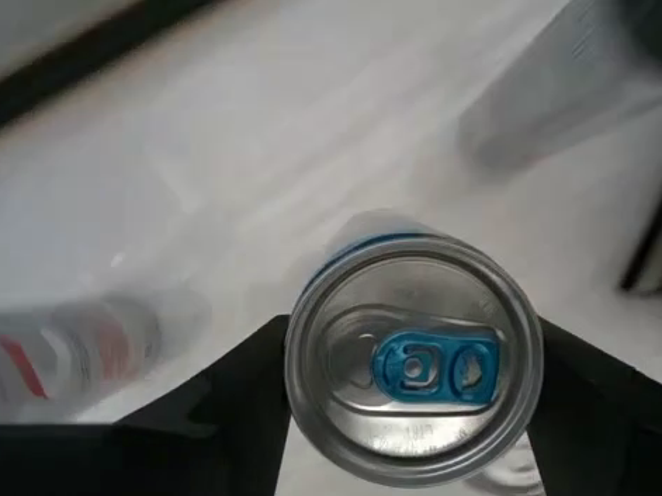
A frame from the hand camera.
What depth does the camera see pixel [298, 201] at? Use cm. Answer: 30.4cm.
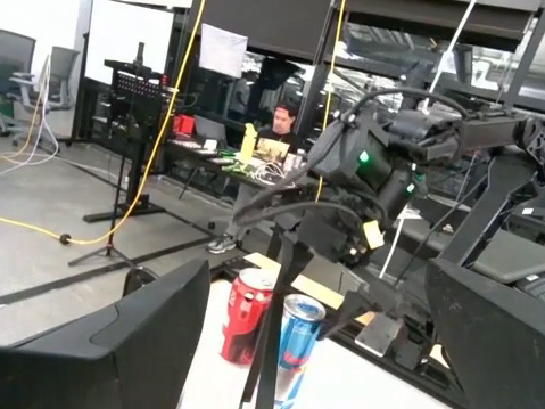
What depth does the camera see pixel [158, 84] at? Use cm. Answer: 225.5cm.
